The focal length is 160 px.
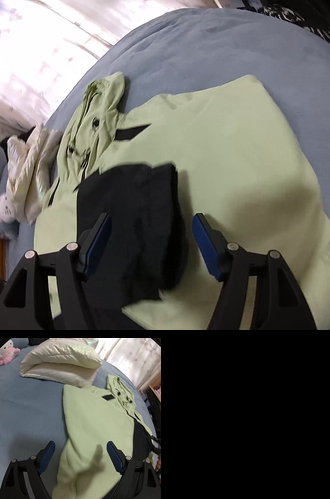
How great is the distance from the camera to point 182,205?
0.14m

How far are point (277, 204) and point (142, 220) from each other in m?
0.12

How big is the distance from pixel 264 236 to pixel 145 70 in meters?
0.37

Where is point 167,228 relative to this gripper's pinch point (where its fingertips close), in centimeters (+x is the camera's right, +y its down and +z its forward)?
(1.2, 0.8, -0.5)

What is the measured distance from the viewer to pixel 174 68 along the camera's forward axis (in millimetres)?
250

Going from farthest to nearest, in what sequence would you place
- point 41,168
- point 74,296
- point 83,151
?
point 41,168 > point 83,151 > point 74,296

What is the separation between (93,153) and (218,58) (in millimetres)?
273

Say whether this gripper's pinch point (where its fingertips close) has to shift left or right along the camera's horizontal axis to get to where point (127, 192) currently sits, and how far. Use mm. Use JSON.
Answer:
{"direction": "left", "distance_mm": 32}

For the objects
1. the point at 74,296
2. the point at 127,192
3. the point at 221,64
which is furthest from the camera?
the point at 221,64

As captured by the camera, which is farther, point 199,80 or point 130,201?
point 199,80

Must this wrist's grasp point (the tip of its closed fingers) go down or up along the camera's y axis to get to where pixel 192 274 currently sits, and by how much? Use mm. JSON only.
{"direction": "down", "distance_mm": 44}

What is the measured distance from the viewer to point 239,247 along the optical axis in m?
0.07

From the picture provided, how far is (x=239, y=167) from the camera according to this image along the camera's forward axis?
12.0 cm

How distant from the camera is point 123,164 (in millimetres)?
185

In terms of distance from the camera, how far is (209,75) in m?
0.20

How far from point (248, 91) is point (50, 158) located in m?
0.51

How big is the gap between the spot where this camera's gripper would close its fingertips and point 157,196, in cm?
2.2

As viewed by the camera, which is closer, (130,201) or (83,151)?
(130,201)

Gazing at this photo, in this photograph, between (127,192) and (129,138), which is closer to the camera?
(127,192)

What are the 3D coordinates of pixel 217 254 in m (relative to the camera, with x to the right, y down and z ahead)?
(0.027, 0.044, 0.066)

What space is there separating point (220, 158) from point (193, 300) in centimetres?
12.7

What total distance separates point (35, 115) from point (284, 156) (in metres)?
1.45

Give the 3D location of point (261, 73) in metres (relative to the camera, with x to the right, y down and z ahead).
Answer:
(0.128, -0.121, 0.147)

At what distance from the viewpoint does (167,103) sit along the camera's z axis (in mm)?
208

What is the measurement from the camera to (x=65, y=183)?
0.911 feet

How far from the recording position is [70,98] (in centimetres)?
67.5

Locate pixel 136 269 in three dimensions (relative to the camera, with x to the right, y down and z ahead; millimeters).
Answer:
(-25, 100, 122)
